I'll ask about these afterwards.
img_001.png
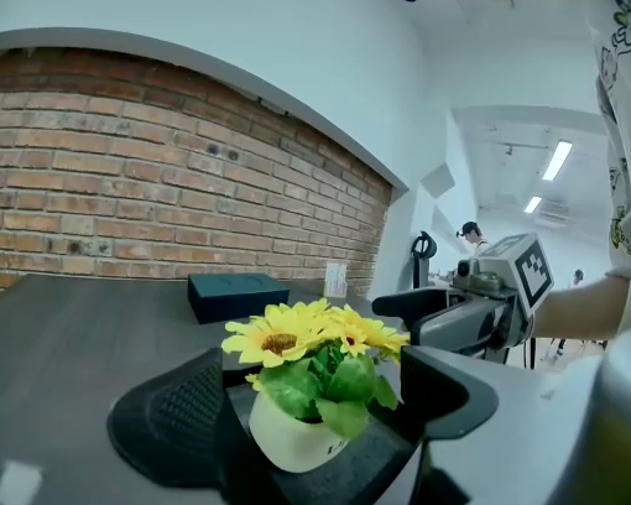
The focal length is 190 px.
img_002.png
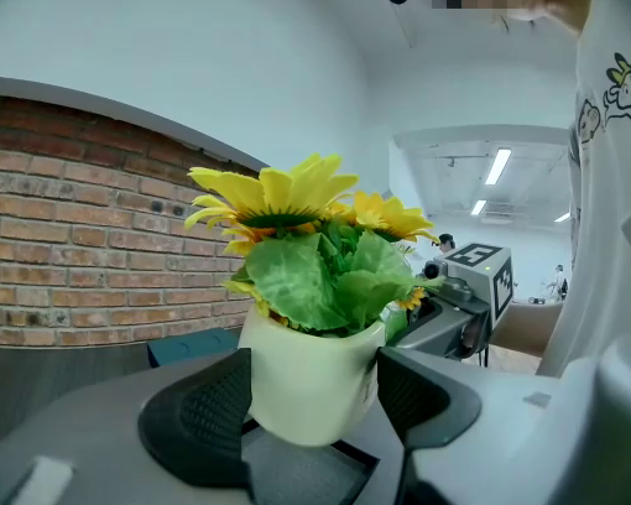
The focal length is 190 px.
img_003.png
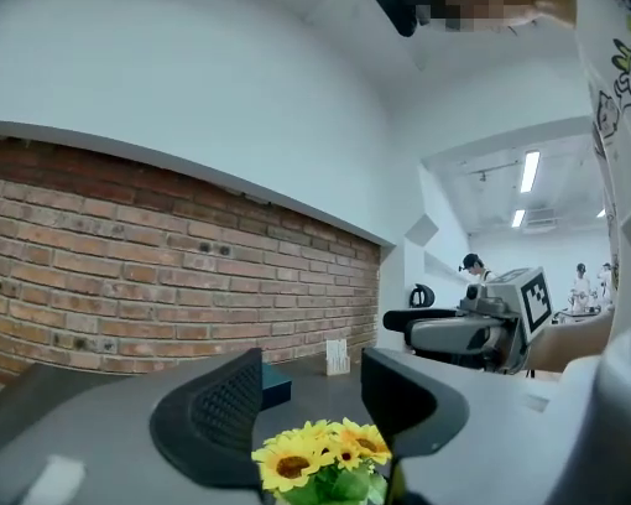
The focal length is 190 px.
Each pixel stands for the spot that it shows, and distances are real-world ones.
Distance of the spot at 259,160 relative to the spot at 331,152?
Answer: 42.8 cm
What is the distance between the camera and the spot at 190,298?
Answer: 53.5 cm
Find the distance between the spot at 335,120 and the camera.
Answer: 95.5 cm
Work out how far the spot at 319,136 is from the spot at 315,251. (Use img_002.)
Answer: 101.9 cm
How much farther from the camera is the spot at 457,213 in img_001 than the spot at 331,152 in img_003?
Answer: 139.5 cm
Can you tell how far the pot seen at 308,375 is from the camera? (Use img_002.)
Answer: 7.2 cm
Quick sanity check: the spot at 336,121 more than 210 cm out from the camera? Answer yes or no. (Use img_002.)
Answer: No
